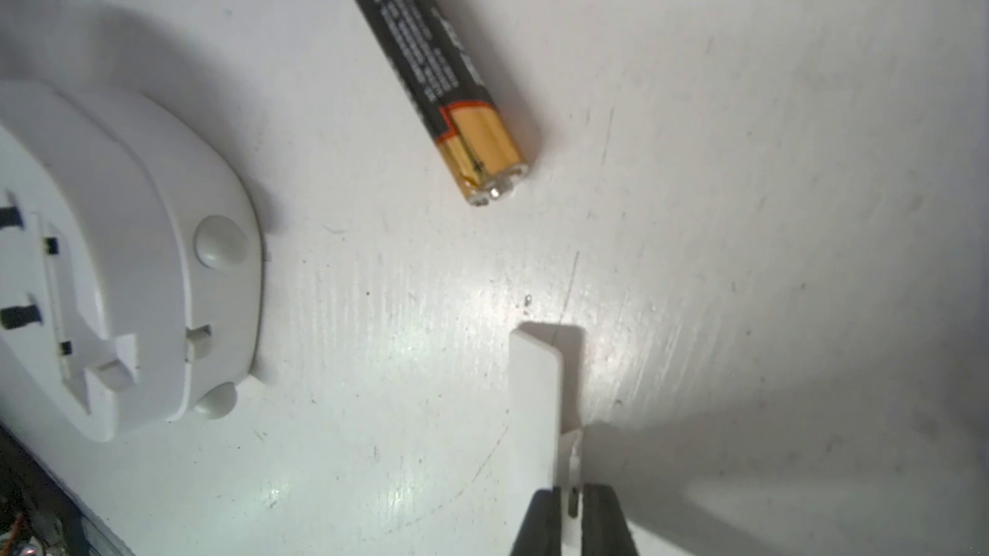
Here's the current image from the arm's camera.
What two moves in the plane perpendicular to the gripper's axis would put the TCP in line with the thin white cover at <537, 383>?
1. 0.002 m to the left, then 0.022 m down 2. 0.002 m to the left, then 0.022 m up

2

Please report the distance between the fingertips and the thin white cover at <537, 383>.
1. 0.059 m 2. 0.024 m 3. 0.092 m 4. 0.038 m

2

